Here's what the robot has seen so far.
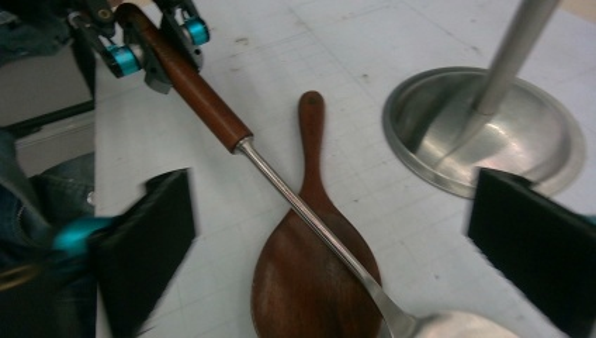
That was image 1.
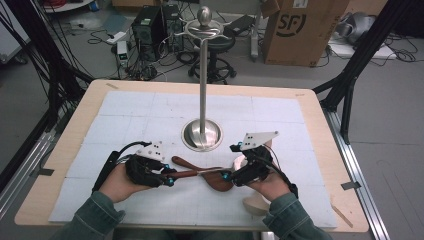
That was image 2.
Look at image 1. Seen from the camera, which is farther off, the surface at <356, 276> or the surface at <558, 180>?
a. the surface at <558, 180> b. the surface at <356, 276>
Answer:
a
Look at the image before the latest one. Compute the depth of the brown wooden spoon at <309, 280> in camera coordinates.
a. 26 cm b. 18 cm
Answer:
b
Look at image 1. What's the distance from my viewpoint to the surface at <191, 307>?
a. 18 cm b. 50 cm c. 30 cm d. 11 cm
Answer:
a
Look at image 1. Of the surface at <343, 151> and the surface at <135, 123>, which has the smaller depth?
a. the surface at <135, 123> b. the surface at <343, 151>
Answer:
b
